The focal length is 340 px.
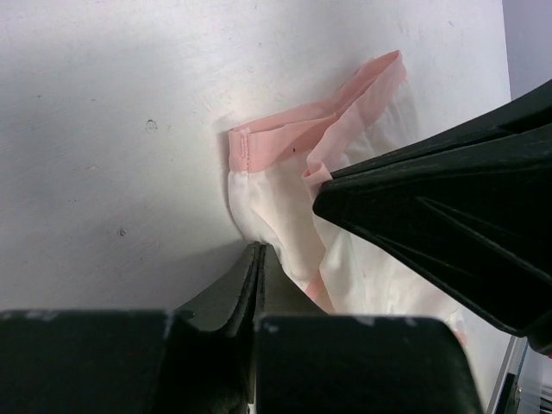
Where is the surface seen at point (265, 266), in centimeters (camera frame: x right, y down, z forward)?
(-0.3, 1.8, 11.2)

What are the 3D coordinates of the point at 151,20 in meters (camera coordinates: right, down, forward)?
(-0.043, -0.066, 0.117)

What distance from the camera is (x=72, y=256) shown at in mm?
103

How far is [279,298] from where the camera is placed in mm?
85

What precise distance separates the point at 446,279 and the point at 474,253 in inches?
0.52

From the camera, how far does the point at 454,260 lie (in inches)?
4.37

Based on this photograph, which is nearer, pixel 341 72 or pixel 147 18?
pixel 147 18

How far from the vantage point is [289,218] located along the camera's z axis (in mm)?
162

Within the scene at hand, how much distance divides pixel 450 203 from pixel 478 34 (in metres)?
0.35

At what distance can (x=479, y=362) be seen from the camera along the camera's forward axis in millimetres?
398

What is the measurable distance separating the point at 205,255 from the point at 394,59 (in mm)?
151

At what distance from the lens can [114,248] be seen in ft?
0.37

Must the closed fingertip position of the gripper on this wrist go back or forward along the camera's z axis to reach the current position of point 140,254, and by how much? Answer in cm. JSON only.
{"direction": "back", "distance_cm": 3.2}

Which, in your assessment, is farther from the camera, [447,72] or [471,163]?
[447,72]

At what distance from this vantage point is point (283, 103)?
162 mm

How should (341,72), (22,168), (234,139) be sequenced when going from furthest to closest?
(341,72) > (234,139) > (22,168)

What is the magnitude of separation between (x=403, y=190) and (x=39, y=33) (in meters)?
0.12

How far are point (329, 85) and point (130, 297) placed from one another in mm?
144

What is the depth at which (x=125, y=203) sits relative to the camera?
11.4 cm

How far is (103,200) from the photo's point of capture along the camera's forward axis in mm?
109

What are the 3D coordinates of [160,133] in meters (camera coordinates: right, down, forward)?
(-0.041, -0.028, 0.121)

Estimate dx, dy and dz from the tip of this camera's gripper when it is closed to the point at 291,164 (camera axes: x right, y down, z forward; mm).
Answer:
(13, -39, 11)

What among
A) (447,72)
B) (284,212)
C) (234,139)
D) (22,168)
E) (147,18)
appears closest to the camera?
(22,168)

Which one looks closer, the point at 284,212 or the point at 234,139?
the point at 234,139

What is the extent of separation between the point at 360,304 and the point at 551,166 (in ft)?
0.40

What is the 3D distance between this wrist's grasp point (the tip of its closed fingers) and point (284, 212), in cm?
2.1

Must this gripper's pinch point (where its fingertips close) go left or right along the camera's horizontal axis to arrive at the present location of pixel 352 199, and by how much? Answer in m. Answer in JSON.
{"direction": "right", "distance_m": 0.032}
